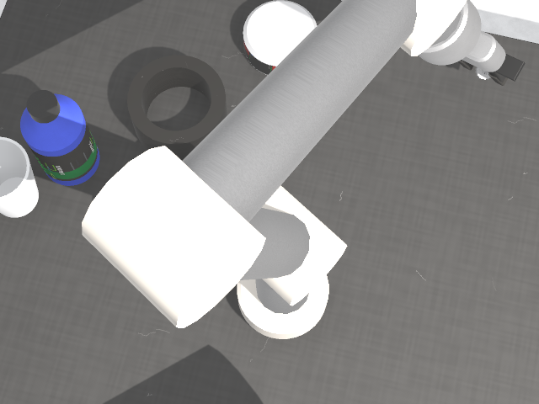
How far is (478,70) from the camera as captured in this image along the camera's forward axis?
1.001m

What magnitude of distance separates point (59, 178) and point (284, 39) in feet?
0.960

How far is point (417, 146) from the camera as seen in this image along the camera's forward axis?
105.2cm

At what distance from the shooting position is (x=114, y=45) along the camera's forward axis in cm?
109.2

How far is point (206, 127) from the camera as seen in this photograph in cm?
100.6

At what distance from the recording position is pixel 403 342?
0.979m

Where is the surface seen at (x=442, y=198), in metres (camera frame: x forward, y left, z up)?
(1.031, -0.190, 0.004)

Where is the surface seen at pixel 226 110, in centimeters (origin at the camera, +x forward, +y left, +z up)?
(105.3, 4.8, 10.3)

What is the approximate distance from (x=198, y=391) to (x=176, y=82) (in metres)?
0.347

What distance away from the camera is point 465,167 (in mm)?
1044

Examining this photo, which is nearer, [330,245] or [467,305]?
[330,245]

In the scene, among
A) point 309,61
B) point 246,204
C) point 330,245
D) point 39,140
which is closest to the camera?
point 246,204

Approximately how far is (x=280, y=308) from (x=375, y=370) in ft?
0.412

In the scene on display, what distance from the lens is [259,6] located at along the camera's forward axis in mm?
1072

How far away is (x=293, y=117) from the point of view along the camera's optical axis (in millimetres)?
590

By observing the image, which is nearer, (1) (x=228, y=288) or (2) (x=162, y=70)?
(1) (x=228, y=288)

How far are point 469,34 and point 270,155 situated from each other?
0.314 m
